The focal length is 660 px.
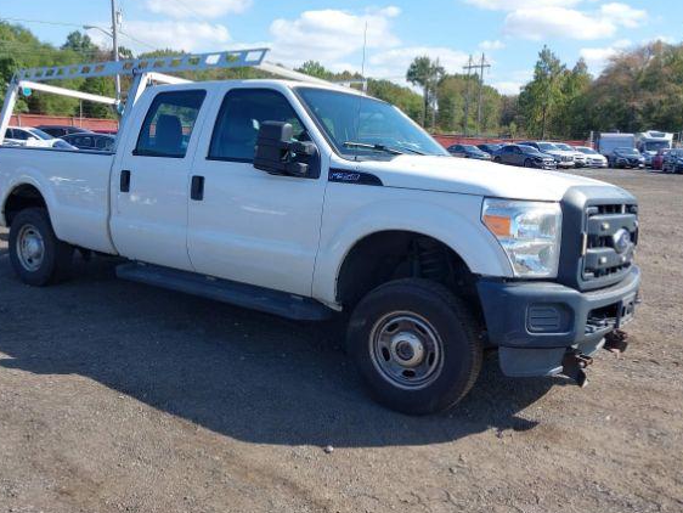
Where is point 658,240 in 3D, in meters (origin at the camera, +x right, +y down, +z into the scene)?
(5.55, -0.29, 11.69)

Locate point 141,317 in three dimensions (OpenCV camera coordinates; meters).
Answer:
(-1.83, 0.56, 6.05)

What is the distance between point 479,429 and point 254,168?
235cm

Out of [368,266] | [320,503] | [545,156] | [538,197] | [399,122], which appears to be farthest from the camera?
[545,156]

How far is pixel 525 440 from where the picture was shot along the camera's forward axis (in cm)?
397

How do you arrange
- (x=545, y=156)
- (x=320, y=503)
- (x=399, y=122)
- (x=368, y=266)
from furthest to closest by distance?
(x=545, y=156) → (x=399, y=122) → (x=368, y=266) → (x=320, y=503)

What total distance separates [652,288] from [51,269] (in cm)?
672

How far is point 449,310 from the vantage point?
13.0ft

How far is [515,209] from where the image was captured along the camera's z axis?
3.78 meters

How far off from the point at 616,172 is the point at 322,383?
4412cm

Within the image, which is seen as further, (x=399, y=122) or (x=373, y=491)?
(x=399, y=122)

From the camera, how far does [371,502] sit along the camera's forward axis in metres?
3.25

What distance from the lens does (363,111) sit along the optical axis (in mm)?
5222

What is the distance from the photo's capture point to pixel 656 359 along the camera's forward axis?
5.38 m

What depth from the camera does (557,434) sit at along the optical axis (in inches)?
159

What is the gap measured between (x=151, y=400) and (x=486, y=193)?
2.49 meters

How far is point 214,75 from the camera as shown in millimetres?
6184

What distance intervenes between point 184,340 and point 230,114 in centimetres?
188

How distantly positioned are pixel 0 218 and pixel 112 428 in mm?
4386

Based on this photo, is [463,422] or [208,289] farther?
[208,289]

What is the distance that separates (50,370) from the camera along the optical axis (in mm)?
4711

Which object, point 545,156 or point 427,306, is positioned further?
point 545,156

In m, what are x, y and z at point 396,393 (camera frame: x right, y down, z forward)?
(0.35, 0.87, 4.21)
